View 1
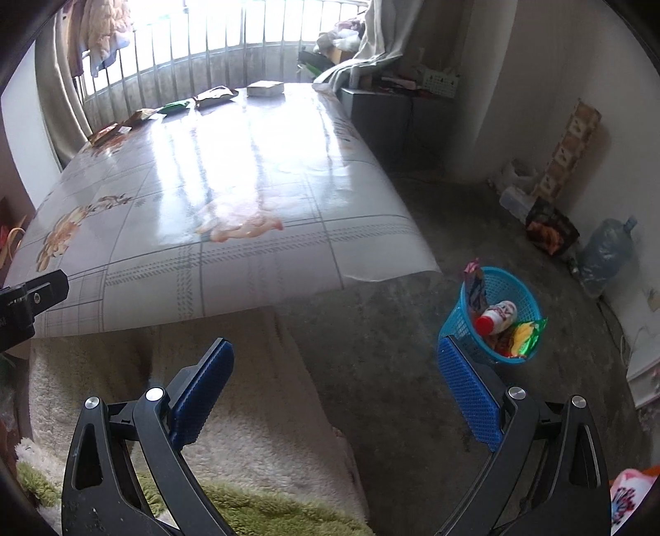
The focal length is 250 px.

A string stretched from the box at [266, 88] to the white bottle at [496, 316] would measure 27 inches.
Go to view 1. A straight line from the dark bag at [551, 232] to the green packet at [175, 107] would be 58 inches long.
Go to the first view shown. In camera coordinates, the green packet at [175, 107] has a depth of 16 inches.
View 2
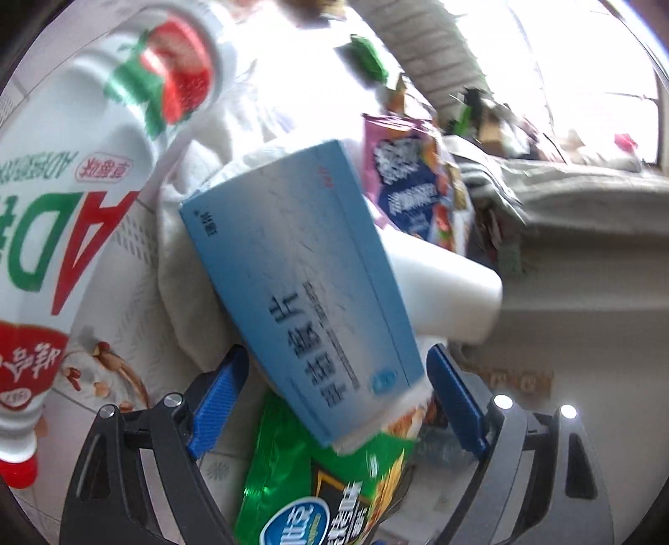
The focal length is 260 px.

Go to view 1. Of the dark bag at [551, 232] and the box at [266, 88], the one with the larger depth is the dark bag.
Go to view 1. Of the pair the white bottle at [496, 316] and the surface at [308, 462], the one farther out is the white bottle at [496, 316].
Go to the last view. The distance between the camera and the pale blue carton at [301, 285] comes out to 4 inches.
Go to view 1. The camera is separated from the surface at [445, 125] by 40 inches.
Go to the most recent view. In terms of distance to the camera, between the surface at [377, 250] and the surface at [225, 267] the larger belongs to the surface at [377, 250].
